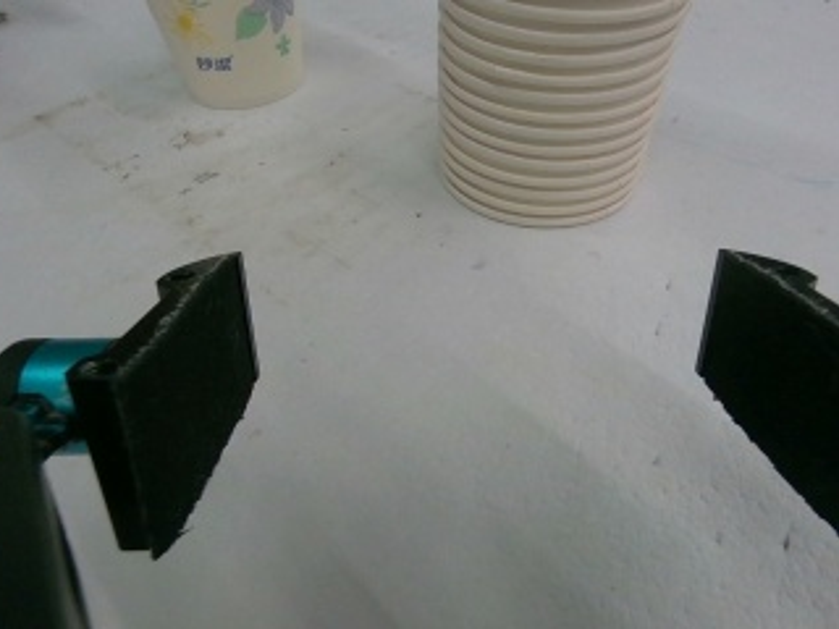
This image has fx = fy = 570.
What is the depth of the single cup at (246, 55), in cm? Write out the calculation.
True size ≈ 5.2 cm
Edges: (171, 55), (300, 55)
Size in the image = 300 − 171 = 129 px
Distance = focal length × true size ÷ size in the image = 570 × 5.2 ÷ 129 = 23.0 cm
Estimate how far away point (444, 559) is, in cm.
11.2
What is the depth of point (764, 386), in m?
0.09
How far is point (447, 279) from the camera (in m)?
0.17
